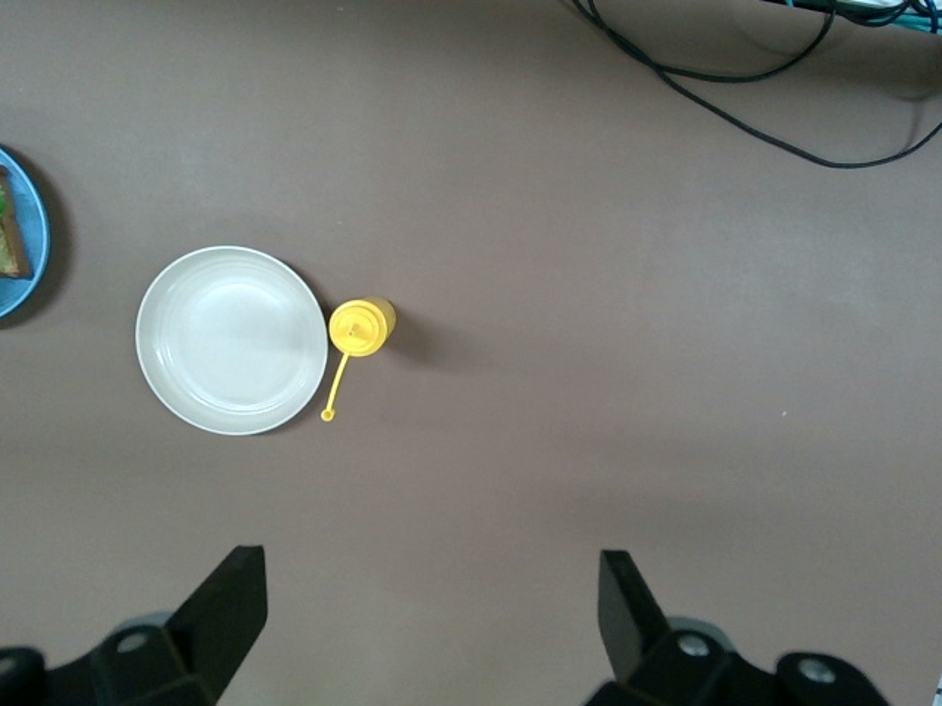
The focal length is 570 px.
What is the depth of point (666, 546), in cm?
65.4
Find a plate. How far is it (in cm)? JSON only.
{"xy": [230, 339], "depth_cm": 60.7}
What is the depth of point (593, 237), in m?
0.61
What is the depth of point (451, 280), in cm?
60.8
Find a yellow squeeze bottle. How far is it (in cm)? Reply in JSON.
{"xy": [361, 322], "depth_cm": 46.3}
